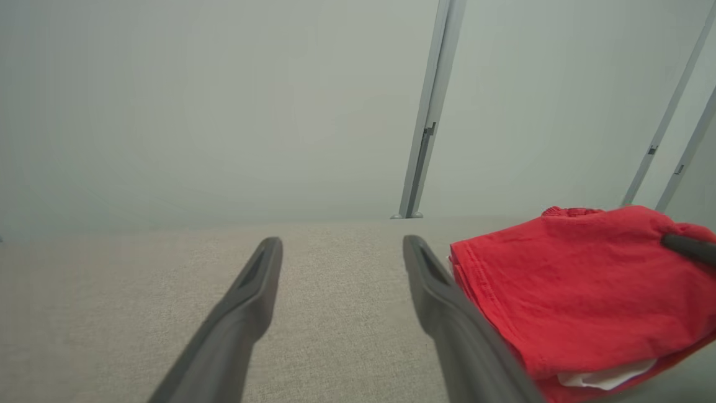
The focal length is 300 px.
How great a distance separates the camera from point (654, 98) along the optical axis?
1.032 meters

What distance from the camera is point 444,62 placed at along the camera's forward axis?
775 mm

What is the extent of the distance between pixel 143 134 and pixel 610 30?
4.039ft

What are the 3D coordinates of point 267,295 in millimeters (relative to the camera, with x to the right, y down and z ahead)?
(-24, 25, 78)

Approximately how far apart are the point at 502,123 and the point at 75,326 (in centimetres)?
97.9

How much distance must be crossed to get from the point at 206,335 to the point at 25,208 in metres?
0.789

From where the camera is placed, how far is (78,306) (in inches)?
9.95

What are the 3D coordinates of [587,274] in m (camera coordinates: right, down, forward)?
(0.205, 0.065, 0.269)

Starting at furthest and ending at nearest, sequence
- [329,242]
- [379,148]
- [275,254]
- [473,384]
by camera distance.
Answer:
[379,148], [329,242], [275,254], [473,384]

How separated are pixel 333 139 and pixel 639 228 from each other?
58.4 centimetres

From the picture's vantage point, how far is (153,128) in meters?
0.590

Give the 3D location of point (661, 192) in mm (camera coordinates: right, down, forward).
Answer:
(1095, -35, 1093)

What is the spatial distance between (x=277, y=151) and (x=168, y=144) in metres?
0.221

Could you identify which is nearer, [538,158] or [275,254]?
[275,254]

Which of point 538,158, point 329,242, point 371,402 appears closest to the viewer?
point 371,402

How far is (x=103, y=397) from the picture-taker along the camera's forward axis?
0.183 meters

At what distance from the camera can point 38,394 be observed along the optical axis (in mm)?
176

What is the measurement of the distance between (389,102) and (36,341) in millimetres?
727

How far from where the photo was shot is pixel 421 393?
21.9 cm

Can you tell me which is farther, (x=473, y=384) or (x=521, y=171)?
(x=521, y=171)

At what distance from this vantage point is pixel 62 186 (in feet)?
1.842

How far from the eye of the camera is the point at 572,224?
28.8cm

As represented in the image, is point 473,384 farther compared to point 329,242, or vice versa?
point 329,242
